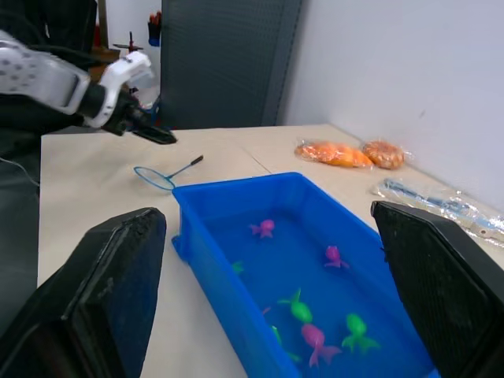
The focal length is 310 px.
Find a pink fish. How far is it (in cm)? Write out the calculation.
Position in the image: (313, 336)
Edges: (303, 337), (329, 362)
Size in pixels = √((329 - 303)² + (362 - 337)²) = 36 px
Real size ≈ 2.9 cm
Distance = focal length × real size / size in pixels = 310 × 2.9 / 36 = 25.0 cm
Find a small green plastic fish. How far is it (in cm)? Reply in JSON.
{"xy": [356, 324], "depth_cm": 29.0}
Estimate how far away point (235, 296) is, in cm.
24.5
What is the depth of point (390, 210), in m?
0.091
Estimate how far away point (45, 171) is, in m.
0.473
